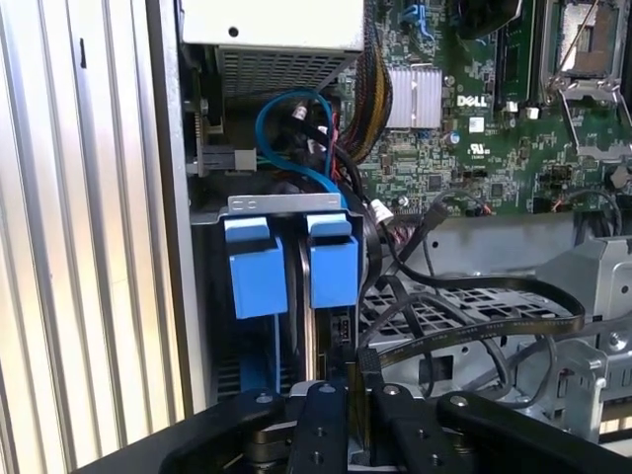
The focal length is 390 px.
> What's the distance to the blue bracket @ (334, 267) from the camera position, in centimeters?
The blue bracket @ (334, 267) sits 15.8 centimeters from the camera.
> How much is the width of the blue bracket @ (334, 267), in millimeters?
The width across the blue bracket @ (334, 267) works out to 20 millimeters.
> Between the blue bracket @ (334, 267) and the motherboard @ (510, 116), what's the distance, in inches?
The real-world distance between the blue bracket @ (334, 267) and the motherboard @ (510, 116) is approximately 9.4 inches.
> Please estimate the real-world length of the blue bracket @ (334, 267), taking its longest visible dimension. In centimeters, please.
The true length of the blue bracket @ (334, 267), not its pixel size, is 3.8 centimeters.
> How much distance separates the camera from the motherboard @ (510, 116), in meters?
The motherboard @ (510, 116) has a depth from the camera of 0.310 meters.
